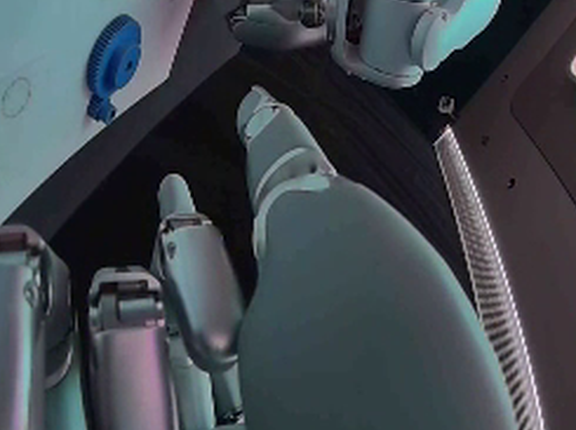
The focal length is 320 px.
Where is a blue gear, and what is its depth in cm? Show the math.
Location: (114, 59)
Endpoints: (88, 113), (133, 19)
Size in the image = √((133 - 88)² + (113 - 19)²) = 104 px
Real size ≈ 7.6 cm
Distance from the camera = focal length · real size / size in the image = 320 · 7.6 / 104 = 23.4 cm
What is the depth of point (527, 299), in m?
1.26
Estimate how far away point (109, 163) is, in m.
0.38
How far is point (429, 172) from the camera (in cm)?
224.5
